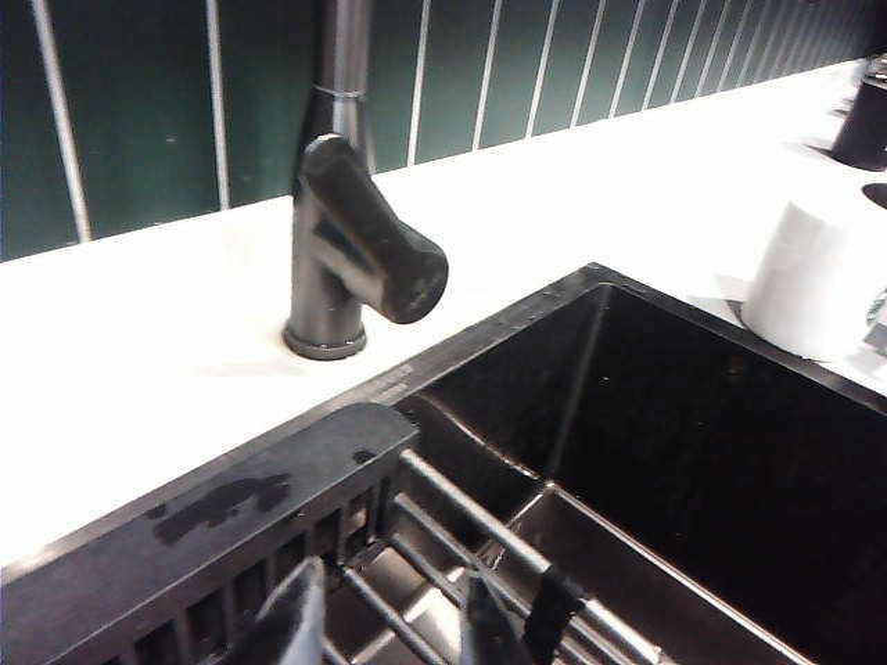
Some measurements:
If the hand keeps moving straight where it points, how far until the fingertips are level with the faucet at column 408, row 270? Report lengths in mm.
193 mm forward.
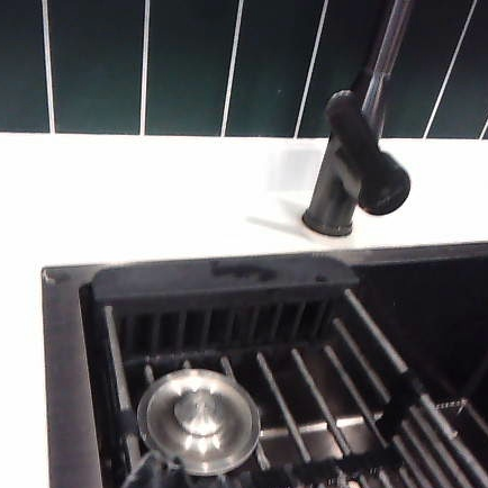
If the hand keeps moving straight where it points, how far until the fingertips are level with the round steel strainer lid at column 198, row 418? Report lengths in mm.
190 mm forward.
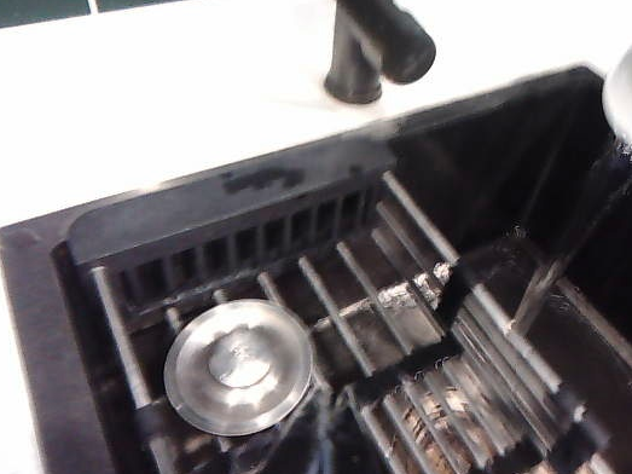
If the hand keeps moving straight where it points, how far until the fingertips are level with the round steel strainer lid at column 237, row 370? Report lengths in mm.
168 mm forward.
